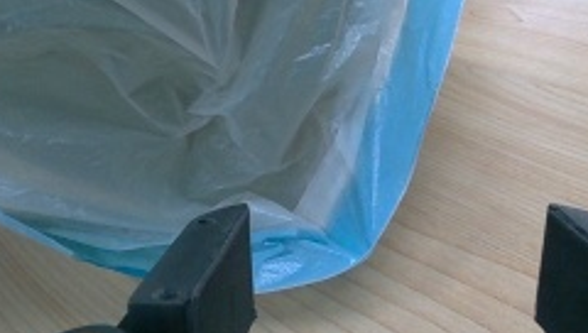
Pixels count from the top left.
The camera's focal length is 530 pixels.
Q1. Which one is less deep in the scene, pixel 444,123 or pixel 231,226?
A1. Between pixel 444,123 and pixel 231,226, the one closer to the camera is pixel 231,226.

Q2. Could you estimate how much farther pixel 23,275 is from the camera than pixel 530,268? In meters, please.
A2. Pixel 23,275 sits deeper in the scene than pixel 530,268, by 0.07 m.

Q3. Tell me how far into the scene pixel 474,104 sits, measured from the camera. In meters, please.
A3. Pixel 474,104 has a depth from the camera of 0.24 m.

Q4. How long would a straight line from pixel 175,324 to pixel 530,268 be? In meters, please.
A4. Pixel 175,324 and pixel 530,268 are 0.13 m apart.

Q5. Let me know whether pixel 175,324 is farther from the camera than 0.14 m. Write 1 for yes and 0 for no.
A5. 0

